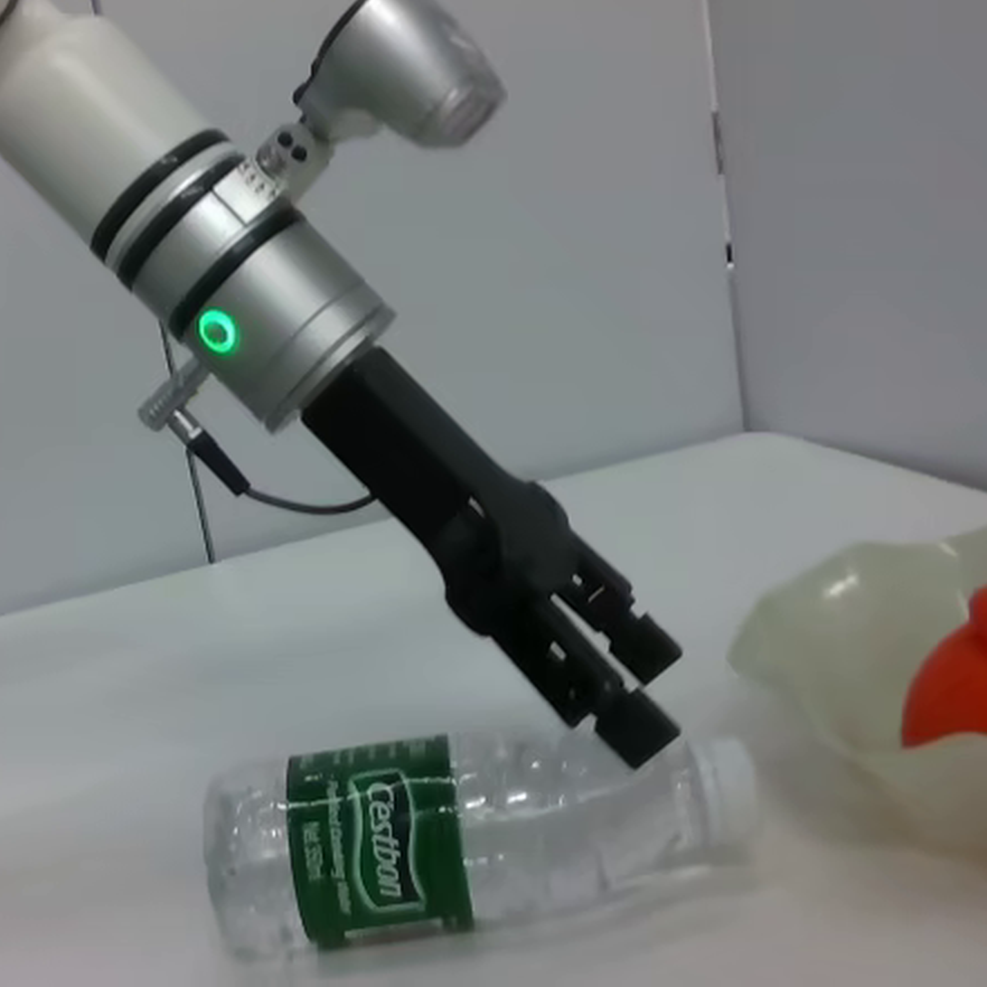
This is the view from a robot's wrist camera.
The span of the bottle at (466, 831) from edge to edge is 6.1 centimeters.
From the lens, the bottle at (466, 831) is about 43.2 centimeters away.
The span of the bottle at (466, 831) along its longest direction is 18.2 centimeters.
